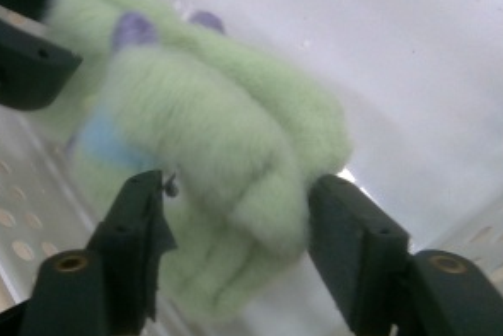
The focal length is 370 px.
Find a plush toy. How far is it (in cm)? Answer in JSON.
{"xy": [179, 103], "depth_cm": 8.9}
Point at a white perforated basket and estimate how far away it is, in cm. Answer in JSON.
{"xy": [430, 46], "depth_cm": 15.0}
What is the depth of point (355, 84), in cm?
15.3
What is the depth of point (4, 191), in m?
0.18
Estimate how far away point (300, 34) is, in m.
0.16
